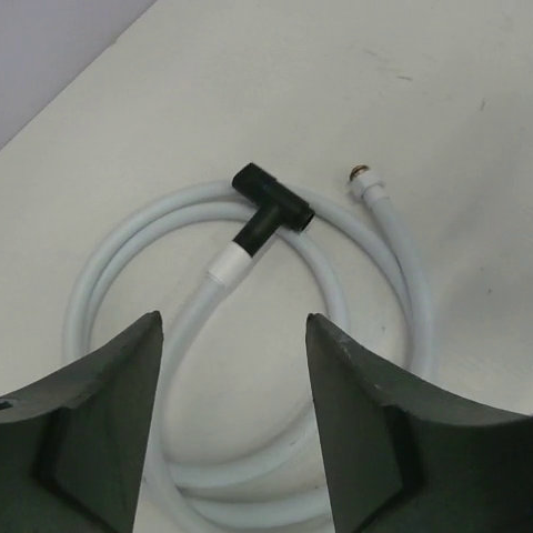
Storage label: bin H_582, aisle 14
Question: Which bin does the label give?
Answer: Bin H_582

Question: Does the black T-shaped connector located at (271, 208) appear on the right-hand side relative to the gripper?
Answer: yes

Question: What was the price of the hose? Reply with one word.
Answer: Unknown

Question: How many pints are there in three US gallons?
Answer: There are 24 US pints in three US gallons.

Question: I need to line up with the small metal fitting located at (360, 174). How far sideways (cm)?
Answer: right: 9.6

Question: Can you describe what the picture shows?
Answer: A coiled white hose with a black T-shaped end lies on a pale surface, with two dark gripper fingers in front of it.

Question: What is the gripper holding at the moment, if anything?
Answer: Nothing, it looks empty

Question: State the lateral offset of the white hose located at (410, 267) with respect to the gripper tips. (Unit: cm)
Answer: right: 12.5

